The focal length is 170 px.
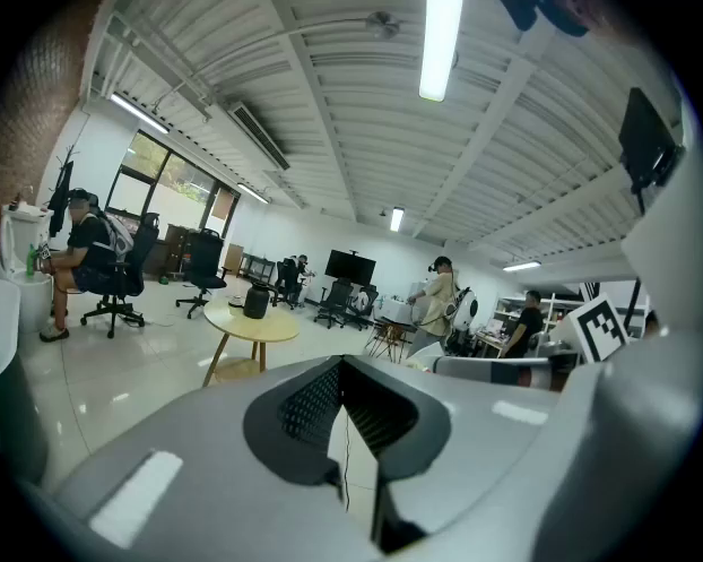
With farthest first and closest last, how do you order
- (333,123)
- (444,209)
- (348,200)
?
(348,200), (444,209), (333,123)

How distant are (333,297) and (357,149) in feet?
9.89

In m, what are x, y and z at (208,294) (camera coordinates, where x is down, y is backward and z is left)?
(0.265, -2.593, 2.639)

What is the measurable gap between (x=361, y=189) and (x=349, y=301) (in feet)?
8.41

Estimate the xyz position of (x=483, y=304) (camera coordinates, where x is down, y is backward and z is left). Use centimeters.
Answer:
(69.5, -422.8, -377.9)

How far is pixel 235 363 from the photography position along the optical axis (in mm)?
1064

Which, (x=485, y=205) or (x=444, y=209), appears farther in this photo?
(x=444, y=209)

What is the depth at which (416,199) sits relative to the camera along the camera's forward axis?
120.81 inches

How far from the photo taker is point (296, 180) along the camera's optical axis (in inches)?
140.45

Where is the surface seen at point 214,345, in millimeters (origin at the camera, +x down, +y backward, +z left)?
(702, -1466, 1462)

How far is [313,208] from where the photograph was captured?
16.434 ft

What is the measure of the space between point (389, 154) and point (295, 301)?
3.84m

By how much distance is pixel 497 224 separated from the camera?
2737 millimetres

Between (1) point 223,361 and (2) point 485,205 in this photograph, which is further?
(2) point 485,205

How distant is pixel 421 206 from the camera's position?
3.25 metres

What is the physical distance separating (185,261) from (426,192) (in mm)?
3898

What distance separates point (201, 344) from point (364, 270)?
11.722ft

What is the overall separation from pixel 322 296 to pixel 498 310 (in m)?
5.08

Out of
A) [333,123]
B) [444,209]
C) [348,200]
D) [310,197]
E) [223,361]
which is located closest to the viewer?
[223,361]

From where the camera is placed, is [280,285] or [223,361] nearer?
[223,361]

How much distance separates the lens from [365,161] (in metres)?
2.38

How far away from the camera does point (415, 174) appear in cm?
235.6

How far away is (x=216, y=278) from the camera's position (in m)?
2.07
